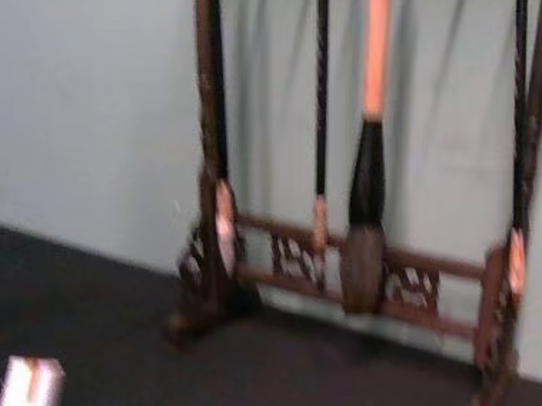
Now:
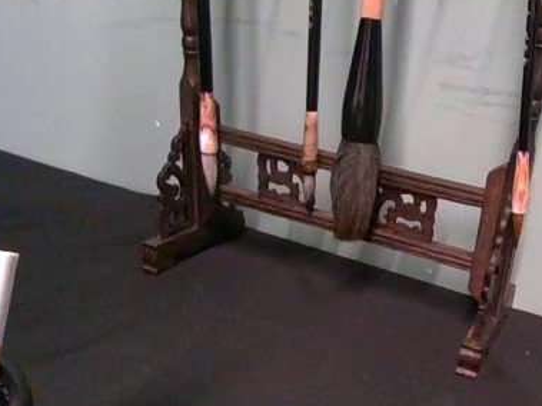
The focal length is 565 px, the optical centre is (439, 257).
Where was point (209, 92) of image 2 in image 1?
[225, 179]
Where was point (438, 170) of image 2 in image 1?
[439, 248]
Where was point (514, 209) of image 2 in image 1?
[511, 283]
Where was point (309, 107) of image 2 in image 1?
[318, 194]
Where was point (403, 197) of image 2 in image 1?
[408, 274]
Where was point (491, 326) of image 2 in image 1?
[495, 396]
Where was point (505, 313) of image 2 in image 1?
[509, 382]
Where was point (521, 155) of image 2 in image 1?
[515, 232]
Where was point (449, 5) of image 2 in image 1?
[445, 96]
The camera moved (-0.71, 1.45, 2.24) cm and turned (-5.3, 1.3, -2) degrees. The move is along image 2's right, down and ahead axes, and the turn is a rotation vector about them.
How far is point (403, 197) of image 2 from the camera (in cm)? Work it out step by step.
Match in image 1: (408, 274)
Lens distortion: small
Without the rotation = (408, 274) rotated by (5.3, -1.3, 2) degrees = (395, 220)
Shift in y = 220 - 197 = 23 px
Pixels from centre = 220 - 257 = -37 px
Depth = (focal length * move down - pixels from centre * move ahead) / shift = (565 * 1.45 - (-37) * 2.24) / 23 = (819.25 - (-82.88)) / 23 = 902.13 / 23 = 39.2 cm
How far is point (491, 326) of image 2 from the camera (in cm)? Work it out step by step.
Match in image 1: (495, 396)
Lens distortion: small
Without the rotation = (495, 396) rotated by (5.3, -1.3, 2) degrees = (477, 343)
Shift in y = 343 - 326 = 17 px
Pixels from centre = 343 - 257 = 86 px
Depth = (focal length * move down - pixels from centre * move ahead) / shift = (565 * 1.45 - 86 * 2.24) / 17 = (819.25 - 192.64) / 17 = 626.61 / 17 = 36.9 cm
